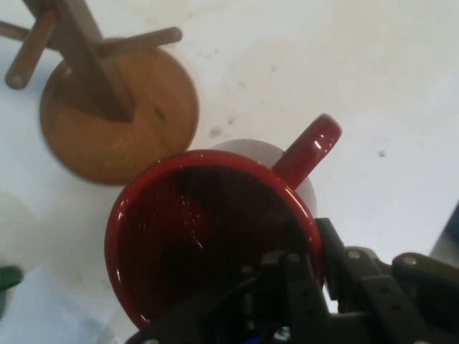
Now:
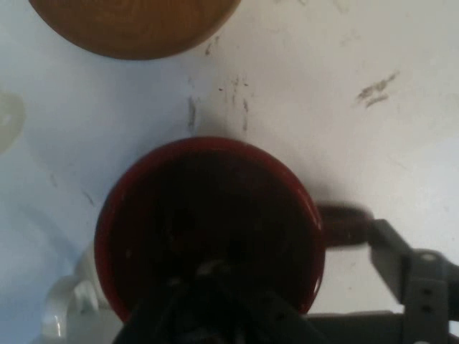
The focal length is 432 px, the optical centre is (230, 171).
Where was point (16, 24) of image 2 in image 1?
[48, 172]
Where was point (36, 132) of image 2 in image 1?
[66, 241]
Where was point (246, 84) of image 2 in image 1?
hidden
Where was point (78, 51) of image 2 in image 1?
[92, 182]
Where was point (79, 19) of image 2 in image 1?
[93, 162]
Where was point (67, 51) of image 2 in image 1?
[85, 183]
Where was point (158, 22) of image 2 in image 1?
[145, 156]
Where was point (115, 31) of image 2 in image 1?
[118, 166]
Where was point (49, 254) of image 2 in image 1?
[81, 330]
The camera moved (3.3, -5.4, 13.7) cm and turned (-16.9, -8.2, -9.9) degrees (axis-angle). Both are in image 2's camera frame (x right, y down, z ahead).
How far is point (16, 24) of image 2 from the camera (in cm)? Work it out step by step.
In image 1: (48, 172)
Lens distortion: small
Corrected for the turn = (48, 172) rotated by (16.9, 8.2, 9.9) degrees = (123, 18)
Parallax in x = 123 - 16 = 107 px
Pixels from centre = 123 - 230 = -107 px
Depth = (focal length * move right - pixels from centre * move ahead) / parallax = (432 * 3.3 - (-107) * 13.7) / 107 = (1425.6 - (-1465.9)) / 107 = 2891.5 / 107 = 27.0 cm
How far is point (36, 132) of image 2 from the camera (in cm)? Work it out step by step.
In image 1: (66, 241)
Lens distortion: small
Corrected for the turn = (66, 241) rotated by (16.9, 8.2, 9.9) degrees = (135, 90)
Parallax in x = 135 - 36 = 99 px
Pixels from centre = 135 - 230 = -95 px
Depth = (focal length * move right - pixels from centre * move ahead) / parallax = (432 * 3.3 - (-95) * 13.7) / 99 = (1425.6 - (-1301.5)) / 99 = 2727.1 / 99 = 27.5 cm
